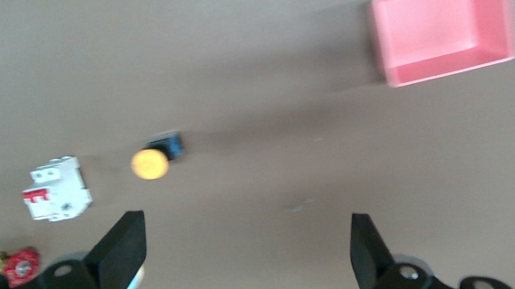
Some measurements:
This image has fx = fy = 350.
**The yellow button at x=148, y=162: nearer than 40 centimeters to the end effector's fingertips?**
Yes

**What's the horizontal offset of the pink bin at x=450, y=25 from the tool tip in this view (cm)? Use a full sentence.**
Seen from the wrist camera, the pink bin at x=450, y=25 is offset from the fingertips by 24.4 centimeters right.

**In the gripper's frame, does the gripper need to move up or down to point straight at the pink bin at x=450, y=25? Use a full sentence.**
In the gripper frame, pointing straight at the pink bin at x=450, y=25 requires the gripper to move up.

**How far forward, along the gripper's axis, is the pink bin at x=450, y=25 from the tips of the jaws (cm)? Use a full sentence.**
The remaining forward travel before the fingers are even with the pink bin at x=450, y=25 is 30.6 centimeters.

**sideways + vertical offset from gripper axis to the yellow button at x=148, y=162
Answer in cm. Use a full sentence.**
To center the yellow button at x=148, y=162 on the tool axis, the gripper moves 13.8 centimeters left and 5.0 centimeters down.

